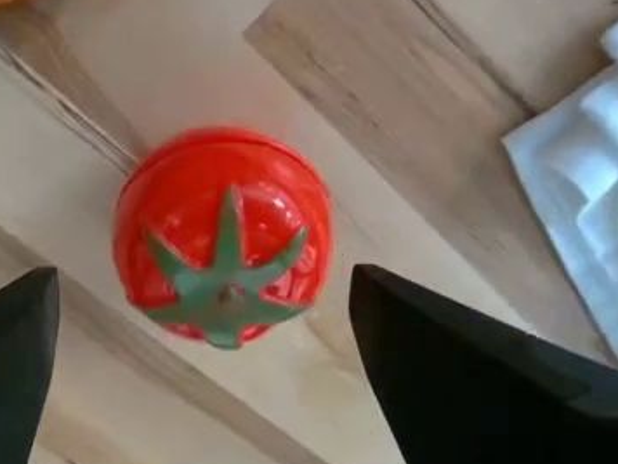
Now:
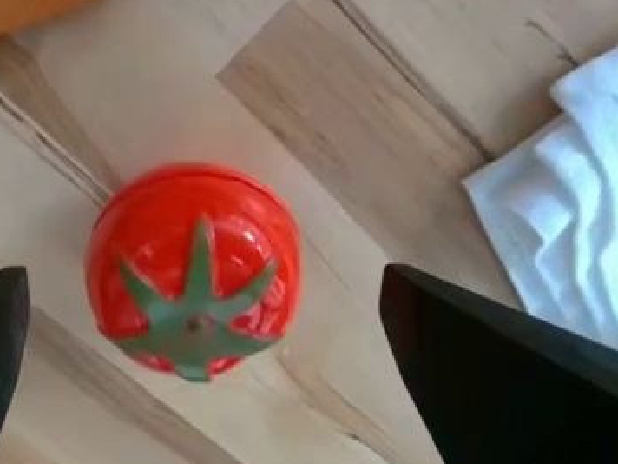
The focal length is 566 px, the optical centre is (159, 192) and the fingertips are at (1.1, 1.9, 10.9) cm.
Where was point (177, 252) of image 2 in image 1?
[204, 222]
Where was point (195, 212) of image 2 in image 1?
[222, 180]
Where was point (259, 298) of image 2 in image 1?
[290, 265]
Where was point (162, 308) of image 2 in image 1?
[190, 278]
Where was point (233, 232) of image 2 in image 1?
[262, 199]
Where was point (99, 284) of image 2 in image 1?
[127, 254]
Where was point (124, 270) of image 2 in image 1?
[151, 240]
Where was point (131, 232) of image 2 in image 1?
[157, 201]
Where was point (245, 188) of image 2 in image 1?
[273, 153]
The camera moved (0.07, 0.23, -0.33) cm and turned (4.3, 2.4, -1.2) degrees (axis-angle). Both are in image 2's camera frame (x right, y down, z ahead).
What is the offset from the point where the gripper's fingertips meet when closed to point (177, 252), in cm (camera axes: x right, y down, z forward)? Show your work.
In image 1: (204, 222)
Lens distortion: small
Without the rotation = (204, 222) rotated by (-4.3, -2.4, 1.2) degrees = (179, 265)
Disparity in y = 265 - 252 = 13 px
Pixels from centre = 265 - 192 = 73 px
Depth = (focal length · move down - pixels from centre · move ahead) / disparity = (566 · 0.23 - 73 · (-0.33)) / 13 = (130.18 - (-24.09)) / 13 = 154.27 / 13 = 11.9 cm
Right of the camera = (x - centre x) · depth / focal length = (177 - 159) · 11.9 / 566 = 0.4 cm
Down from the camera = (y - centre y) · depth / focal length = (252 - 192) · 11.9 / 566 = 1.3 cm
Offset = (right, down, depth) - fingertips = (0.4, 1.3, 11.9) - (1.1, 1.9, 10.9) = (-0.7, -0.6, 1.0) cm
Would the fingertips close on that exact spot? maybe
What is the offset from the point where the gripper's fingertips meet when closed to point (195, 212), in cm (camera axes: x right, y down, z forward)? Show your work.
In image 1: (222, 180)
Lens distortion: small
Without the rotation = (222, 180) rotated by (-4.3, -2.4, 1.2) degrees = (198, 224)
Disparity in y = 224 - 212 = 12 px
Pixels from centre = 224 - 192 = 32 px
Depth = (focal length · move down - pixels from centre · move ahead) / disparity = (566 · 0.23 - 32 · (-0.33)) / 12 = (130.18 - (-10.56)) / 12 = 140.74 / 12 = 11.7 cm
Right of the camera = (x - centre x) · depth / focal length = (195 - 159) · 11.7 / 566 = 0.7 cm
Down from the camera = (y - centre y) · depth / focal length = (212 - 192) · 11.7 / 566 = 0.4 cm
Offset = (right, down, depth) - fingertips = (0.7, 0.4, 11.7) - (1.1, 1.9, 10.9) = (-0.4, -1.5, 0.8) cm
Would the fingertips close on that exact spot? maybe
